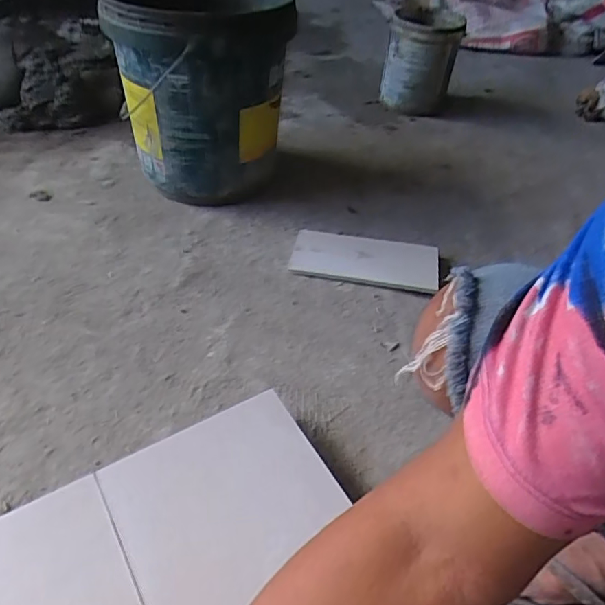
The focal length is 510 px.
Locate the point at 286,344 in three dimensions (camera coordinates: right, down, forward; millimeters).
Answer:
(-24, 59, 728)

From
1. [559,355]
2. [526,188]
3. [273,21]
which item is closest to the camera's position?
[559,355]

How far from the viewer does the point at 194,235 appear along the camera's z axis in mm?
867

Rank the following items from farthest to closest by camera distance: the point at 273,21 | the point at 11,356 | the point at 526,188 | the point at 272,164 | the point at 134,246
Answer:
the point at 526,188 > the point at 272,164 > the point at 134,246 > the point at 273,21 > the point at 11,356

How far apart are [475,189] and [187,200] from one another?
22.24 inches

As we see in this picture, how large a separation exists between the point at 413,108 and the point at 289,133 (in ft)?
1.04

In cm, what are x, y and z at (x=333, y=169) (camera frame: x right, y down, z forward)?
(6.0, -26.0, 101.0)

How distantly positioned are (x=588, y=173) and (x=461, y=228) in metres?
0.37

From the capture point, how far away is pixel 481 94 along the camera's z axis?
1.29m

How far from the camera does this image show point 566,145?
1.15m

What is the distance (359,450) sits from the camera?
0.62m

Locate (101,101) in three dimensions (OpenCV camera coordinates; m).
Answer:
(-0.427, -0.427, 1.080)

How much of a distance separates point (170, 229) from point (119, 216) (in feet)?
0.31

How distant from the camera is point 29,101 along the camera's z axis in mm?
1063

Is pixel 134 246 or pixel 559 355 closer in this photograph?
pixel 559 355

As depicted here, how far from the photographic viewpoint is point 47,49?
1.12m

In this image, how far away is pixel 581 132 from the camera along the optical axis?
1191 millimetres

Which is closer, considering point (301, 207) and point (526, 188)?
point (301, 207)

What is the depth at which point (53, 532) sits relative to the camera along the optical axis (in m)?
0.48

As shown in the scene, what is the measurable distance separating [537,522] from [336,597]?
113 mm

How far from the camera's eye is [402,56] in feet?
3.77

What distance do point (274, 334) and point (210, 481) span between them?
0.26 metres
